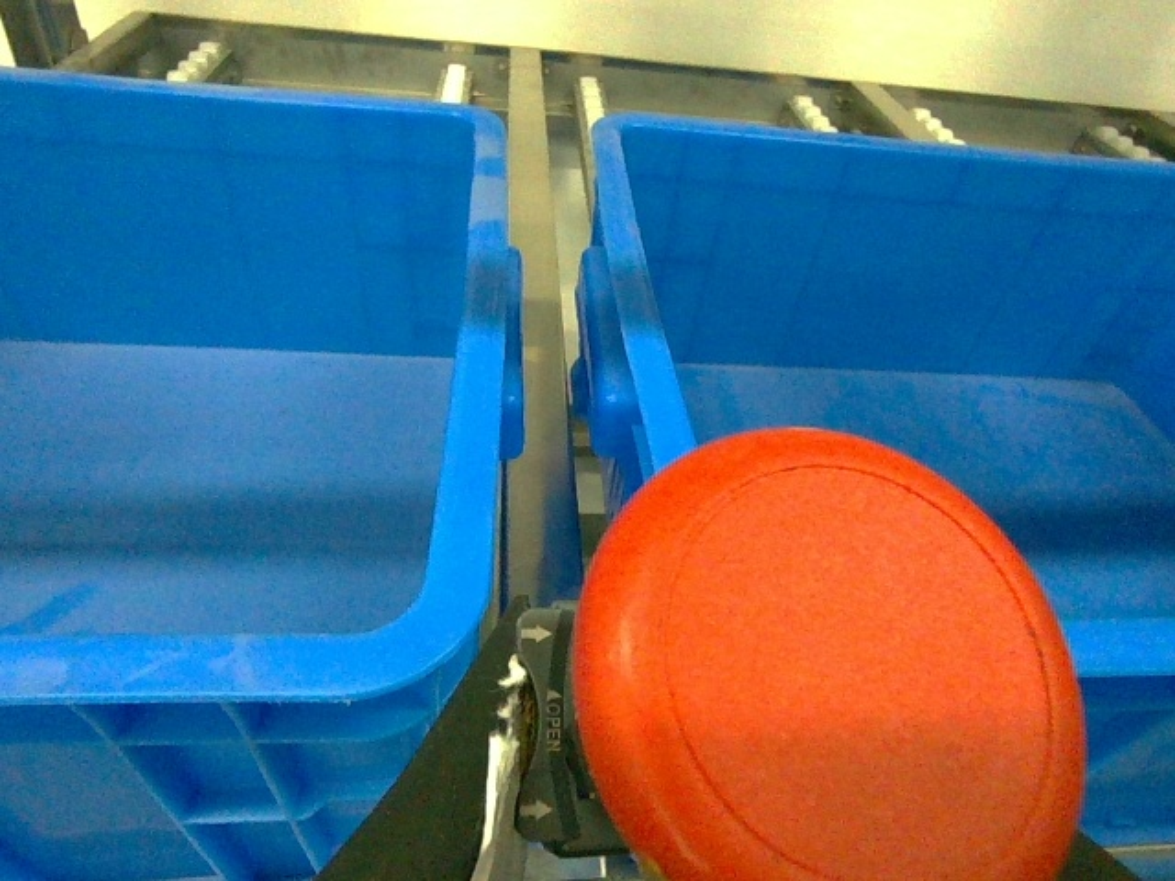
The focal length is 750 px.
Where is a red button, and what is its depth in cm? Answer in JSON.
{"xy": [827, 663], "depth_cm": 5.6}
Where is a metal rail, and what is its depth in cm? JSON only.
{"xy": [542, 368], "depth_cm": 45.8}
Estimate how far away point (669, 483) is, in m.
0.07
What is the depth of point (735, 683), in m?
0.07
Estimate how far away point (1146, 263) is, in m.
0.47
